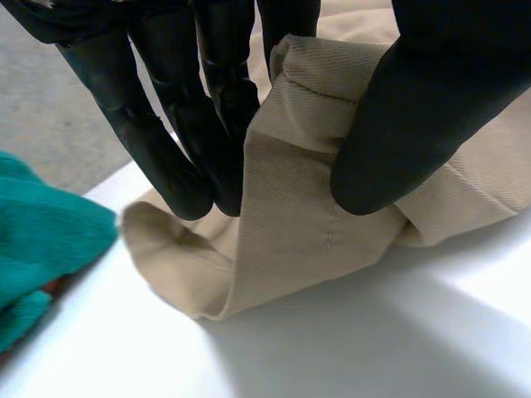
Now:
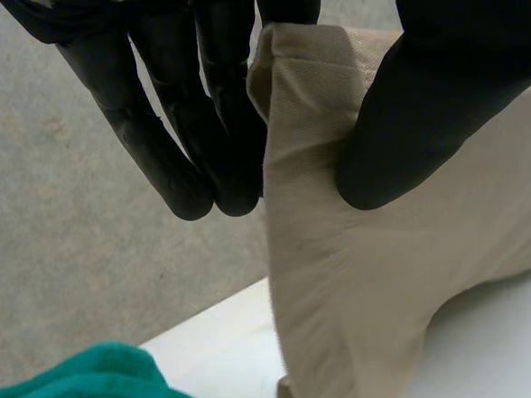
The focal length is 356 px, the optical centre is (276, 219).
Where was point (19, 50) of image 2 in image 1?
out of view
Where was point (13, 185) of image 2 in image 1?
out of view
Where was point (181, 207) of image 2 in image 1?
on the gripper
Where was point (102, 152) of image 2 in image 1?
out of view
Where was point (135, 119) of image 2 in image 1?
on the gripper
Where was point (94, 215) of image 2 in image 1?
out of view
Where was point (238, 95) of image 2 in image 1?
moved
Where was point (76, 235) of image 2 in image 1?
out of view
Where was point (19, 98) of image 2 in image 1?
out of view
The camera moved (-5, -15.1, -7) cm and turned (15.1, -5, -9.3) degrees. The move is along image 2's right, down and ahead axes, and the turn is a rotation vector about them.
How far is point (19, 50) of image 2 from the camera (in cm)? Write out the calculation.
Same point in image 1: out of view, so can't triangulate
Depth by eye ≈ 52.9 cm
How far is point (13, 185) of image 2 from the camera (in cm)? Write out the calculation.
Same point in image 1: out of view, so can't triangulate
Depth by eye ≈ 55.7 cm
